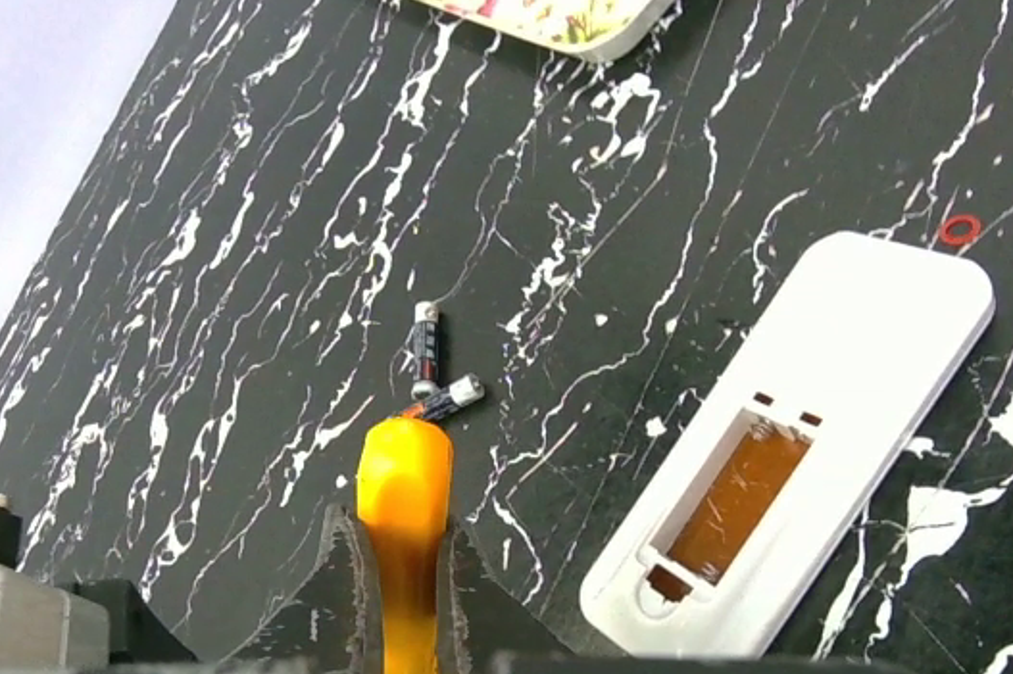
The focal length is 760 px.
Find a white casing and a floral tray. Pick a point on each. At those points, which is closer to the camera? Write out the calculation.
White casing: at (873, 319), depth ≈ 19.4 cm
Floral tray: at (591, 16), depth ≈ 32.1 cm
Compare the depths: 19.4 < 32.1
Closer to the camera: white casing
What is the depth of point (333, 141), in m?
0.419
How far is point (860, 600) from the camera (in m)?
0.189
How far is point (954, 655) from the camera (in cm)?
17.3
